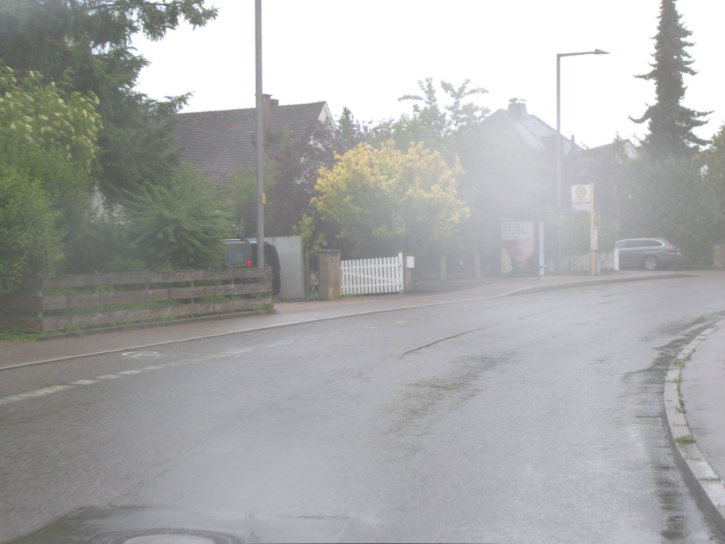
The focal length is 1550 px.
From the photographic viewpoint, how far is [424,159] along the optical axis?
45.2 metres

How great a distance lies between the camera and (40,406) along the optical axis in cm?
1366

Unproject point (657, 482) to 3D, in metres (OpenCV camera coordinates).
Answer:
(1.93, 1.37, 10.19)

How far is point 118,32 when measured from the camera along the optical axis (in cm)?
3177

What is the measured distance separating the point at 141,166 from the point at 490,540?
22438mm

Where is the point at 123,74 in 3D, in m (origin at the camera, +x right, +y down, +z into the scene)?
(-4.57, -3.74, 29.56)

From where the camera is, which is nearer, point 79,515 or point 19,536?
point 19,536

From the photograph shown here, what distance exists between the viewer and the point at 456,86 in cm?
4973

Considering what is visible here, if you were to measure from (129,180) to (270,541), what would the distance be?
22725mm

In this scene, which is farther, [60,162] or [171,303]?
[171,303]

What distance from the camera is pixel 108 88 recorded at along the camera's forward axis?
29015 mm

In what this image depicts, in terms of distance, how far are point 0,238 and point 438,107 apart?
98.1ft

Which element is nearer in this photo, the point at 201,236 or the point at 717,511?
the point at 717,511

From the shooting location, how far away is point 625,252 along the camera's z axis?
6250cm

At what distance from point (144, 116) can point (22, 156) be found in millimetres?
6630

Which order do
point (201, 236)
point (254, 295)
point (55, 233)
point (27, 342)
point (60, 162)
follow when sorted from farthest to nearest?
point (254, 295) → point (201, 236) → point (60, 162) → point (55, 233) → point (27, 342)

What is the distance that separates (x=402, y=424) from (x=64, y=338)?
33.1 feet

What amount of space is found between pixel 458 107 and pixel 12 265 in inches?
1181

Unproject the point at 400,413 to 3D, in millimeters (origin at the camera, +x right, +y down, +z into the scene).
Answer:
(344, 1269, 14018)

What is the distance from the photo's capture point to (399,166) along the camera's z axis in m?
45.8

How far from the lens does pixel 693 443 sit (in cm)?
1144

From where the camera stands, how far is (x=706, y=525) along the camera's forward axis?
8.48 metres

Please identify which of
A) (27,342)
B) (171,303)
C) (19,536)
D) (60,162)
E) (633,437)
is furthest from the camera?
(171,303)
